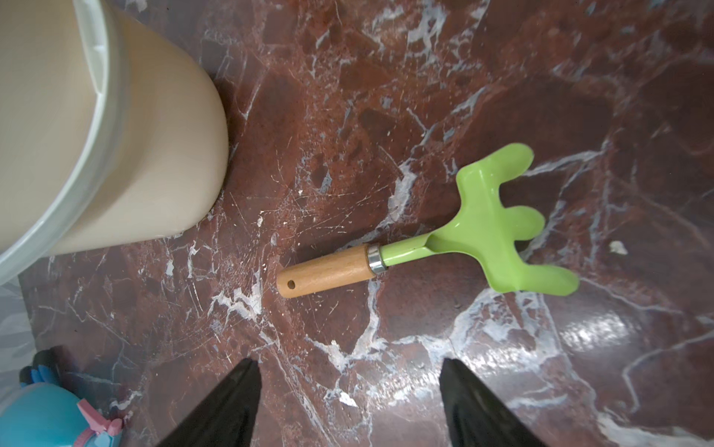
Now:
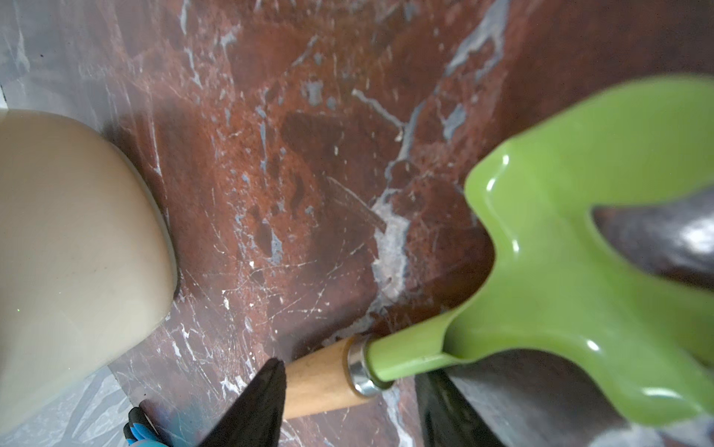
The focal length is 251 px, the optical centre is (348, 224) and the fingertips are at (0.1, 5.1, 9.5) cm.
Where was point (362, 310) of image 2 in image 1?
[373, 226]
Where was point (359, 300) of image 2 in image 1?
[373, 220]
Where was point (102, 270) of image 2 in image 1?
[194, 160]
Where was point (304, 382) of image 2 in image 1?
[330, 261]
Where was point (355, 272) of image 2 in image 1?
[377, 202]
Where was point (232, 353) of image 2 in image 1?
[243, 266]
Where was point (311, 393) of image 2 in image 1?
[334, 267]
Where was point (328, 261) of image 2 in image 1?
[361, 194]
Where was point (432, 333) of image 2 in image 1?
[420, 238]
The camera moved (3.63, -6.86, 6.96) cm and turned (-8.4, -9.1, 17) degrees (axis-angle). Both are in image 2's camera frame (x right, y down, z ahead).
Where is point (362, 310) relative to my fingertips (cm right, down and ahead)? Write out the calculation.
Same point in image 1: (373, 226)
Lens distortion: small
With the camera's turn undone = (373, 226) rotated by (8.4, 9.1, -17) degrees = (408, 175)
Disparity in y = 175 - 310 = -135 px
Pixels from centre = 175 - 224 = -49 px
Depth = (focal length × move down - pixels from centre × move ahead) / disparity = (251 × (-6.86) - (-49) × 6.96) / (-135) = (-1721.86 - (-341.04)) / (-135) = -1380.82 / (-135) = 10.2 cm
Right of the camera ≈ 0.6 cm
Down from the camera ≈ 3.2 cm
Offset = (right, down, depth) - fingertips = (0.6, 3.2, 10.2) - (0.1, 5.1, 9.5) = (0.5, -1.9, 0.7) cm
Between the fingers? maybe
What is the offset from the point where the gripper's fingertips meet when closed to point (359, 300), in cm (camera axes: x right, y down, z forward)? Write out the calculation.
Same point in image 1: (373, 220)
Lens distortion: small
With the camera's turn undone = (373, 220) rotated by (8.4, 9.1, -17) degrees = (406, 169)
Disparity in y = 169 - 300 = -131 px
Pixels from centre = 169 - 224 = -55 px
Depth = (focal length × move down - pixels from centre × move ahead) / disparity = (251 × (-6.86) - (-55) × 6.96) / (-131) = (-1721.86 - (-382.8)) / (-131) = -1339.06 / (-131) = 10.2 cm
Right of the camera ≈ 0.4 cm
Down from the camera ≈ 2.9 cm
Offset = (right, down, depth) - fingertips = (0.4, 2.9, 10.2) - (0.1, 5.1, 9.5) = (0.3, -2.2, 0.7) cm
Between the fingers? no
